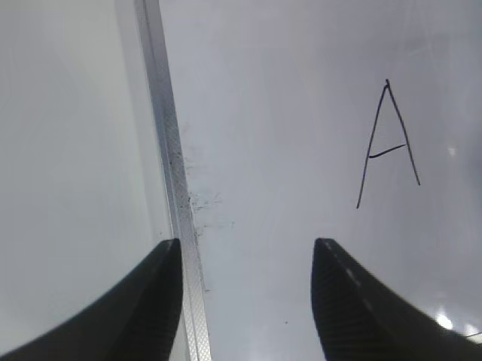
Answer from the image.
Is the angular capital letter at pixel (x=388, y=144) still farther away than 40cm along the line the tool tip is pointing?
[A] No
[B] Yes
A
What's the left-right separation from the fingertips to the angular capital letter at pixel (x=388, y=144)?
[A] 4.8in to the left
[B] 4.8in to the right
B
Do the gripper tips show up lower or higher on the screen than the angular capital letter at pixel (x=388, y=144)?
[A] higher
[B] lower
B
